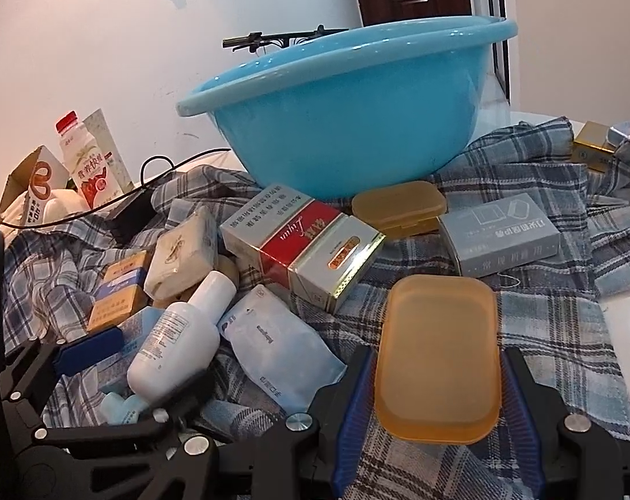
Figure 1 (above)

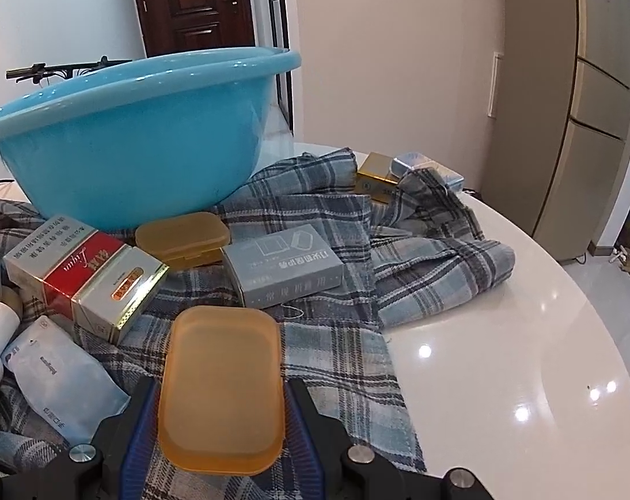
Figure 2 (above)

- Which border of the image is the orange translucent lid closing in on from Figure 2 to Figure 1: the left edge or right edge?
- right edge
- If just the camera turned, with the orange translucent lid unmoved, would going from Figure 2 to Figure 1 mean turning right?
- no
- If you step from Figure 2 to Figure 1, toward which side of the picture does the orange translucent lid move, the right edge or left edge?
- right edge
